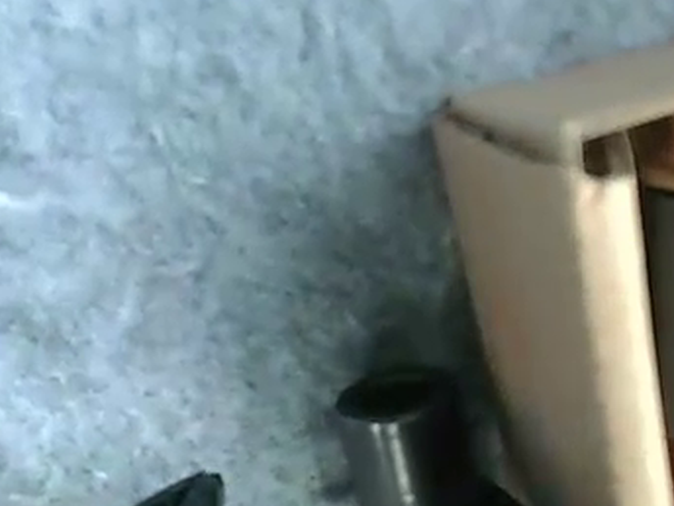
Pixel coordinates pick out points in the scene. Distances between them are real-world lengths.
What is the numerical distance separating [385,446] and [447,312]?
2.0 centimetres

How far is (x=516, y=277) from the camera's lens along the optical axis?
0.307 feet

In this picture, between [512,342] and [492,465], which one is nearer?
[512,342]

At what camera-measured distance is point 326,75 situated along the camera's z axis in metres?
0.106

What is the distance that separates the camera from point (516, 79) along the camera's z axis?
4.25 inches

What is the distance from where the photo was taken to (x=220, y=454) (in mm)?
119

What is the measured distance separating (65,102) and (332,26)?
0.033 m

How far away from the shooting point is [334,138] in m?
0.108

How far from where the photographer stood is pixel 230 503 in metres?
0.122

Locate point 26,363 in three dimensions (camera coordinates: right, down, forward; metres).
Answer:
(-0.041, 0.014, 0.114)

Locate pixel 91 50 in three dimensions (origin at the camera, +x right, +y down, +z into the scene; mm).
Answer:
(-29, -23, 104)

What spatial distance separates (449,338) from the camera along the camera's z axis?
4.58 inches

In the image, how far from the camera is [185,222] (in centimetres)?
11.0

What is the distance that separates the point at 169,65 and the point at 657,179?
0.056 m

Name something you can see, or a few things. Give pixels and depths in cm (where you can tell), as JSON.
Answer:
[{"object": "dark sleeve", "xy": [404, 489], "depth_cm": 10.9}, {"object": "cardboard box", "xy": [524, 273]}]

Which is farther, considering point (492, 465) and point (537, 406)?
point (492, 465)

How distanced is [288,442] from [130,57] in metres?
0.054
